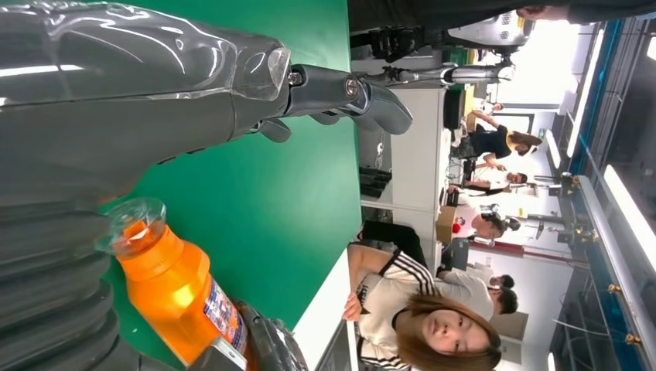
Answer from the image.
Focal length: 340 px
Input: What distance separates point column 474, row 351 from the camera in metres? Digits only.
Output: 0.953
